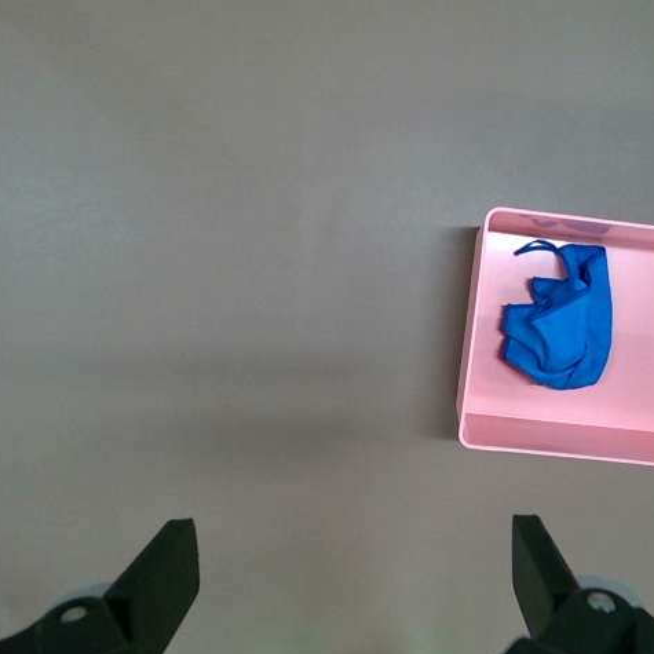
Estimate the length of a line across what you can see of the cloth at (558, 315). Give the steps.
Real size ≈ 16.1 cm
Opposite edges: (551, 387), (566, 246)
Size in the image = √((566 − 551)² + (387 − 246)²) = 142 px
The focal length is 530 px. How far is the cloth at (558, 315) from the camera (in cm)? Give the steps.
Distance from the camera = focal length × real size ÷ size in the image = 530 × 16.1 ÷ 142 = 60.1 cm
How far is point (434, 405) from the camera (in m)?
0.638
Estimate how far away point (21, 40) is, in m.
0.591
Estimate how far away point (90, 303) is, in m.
0.625
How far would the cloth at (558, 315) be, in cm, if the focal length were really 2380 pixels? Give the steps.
Distance from the camera = focal length × real size ÷ size in the image = 2380 × 16.1 ÷ 142 = 269.8 cm
